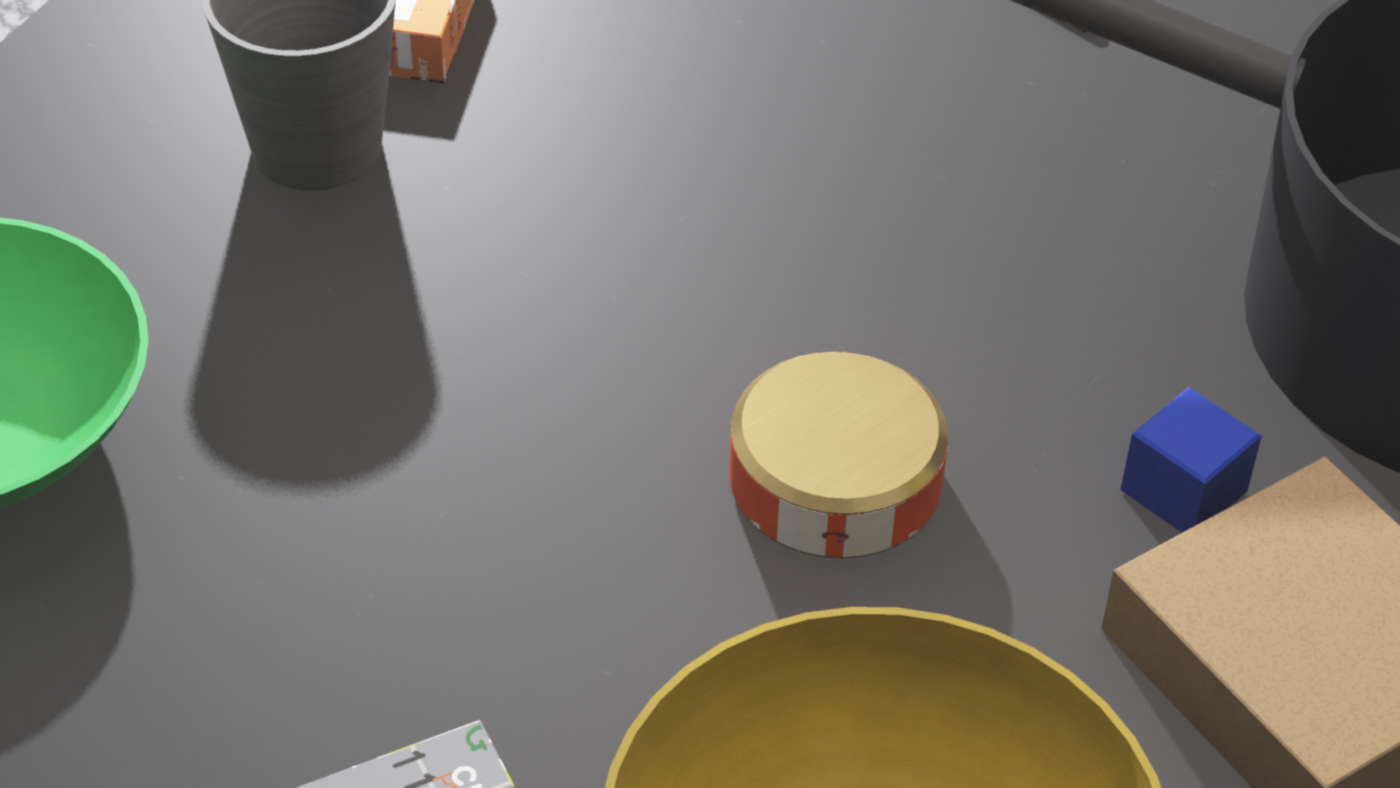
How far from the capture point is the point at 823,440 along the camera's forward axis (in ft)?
3.444

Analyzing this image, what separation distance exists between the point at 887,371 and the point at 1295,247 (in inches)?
6.66

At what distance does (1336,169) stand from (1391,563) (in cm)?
24.6

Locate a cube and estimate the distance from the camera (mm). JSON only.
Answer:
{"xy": [1190, 461], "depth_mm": 1045}

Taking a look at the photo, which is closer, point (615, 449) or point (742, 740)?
point (742, 740)

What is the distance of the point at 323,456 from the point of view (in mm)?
1086

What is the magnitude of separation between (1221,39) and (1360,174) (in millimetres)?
151

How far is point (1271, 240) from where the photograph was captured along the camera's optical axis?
3.608ft

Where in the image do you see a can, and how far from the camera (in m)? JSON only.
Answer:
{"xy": [837, 454], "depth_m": 1.045}

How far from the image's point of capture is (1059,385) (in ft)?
3.676

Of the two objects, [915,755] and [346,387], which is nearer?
[915,755]

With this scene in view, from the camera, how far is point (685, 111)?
123.2cm

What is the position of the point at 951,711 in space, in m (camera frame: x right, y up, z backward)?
(0.090, -0.113, -0.963)

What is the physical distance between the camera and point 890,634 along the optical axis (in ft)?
3.135

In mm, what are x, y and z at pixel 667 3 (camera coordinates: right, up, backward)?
(-15, 185, -1285)

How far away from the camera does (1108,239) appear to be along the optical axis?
1181 mm

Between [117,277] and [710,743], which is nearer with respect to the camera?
[710,743]

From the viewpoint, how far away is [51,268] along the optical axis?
1111 mm

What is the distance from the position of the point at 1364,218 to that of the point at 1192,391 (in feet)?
0.321
